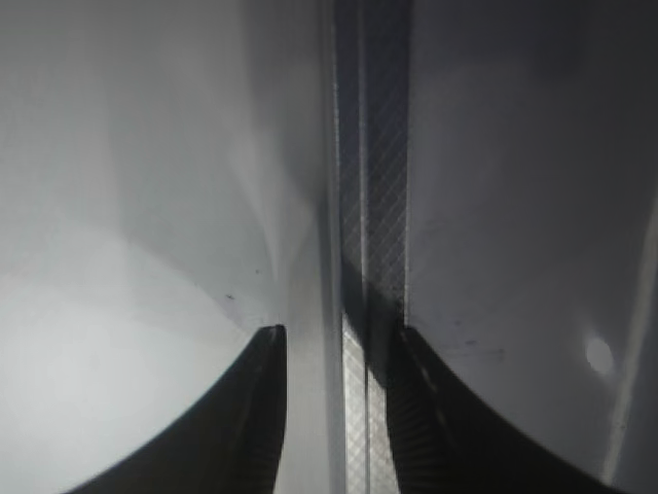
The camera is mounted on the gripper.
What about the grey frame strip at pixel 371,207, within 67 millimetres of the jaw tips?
Yep.
